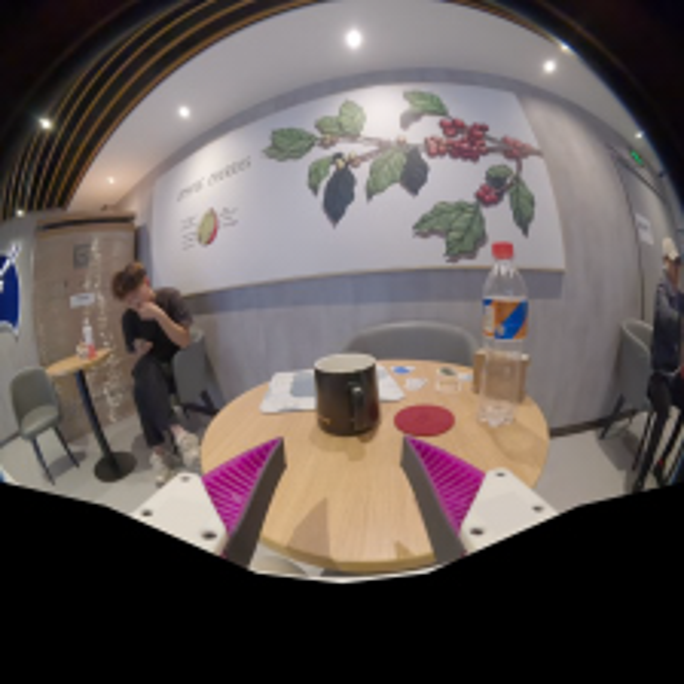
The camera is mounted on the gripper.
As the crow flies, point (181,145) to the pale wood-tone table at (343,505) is 2.7 m.
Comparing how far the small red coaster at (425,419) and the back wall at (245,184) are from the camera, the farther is the back wall.
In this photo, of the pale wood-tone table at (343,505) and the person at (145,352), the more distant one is the person.
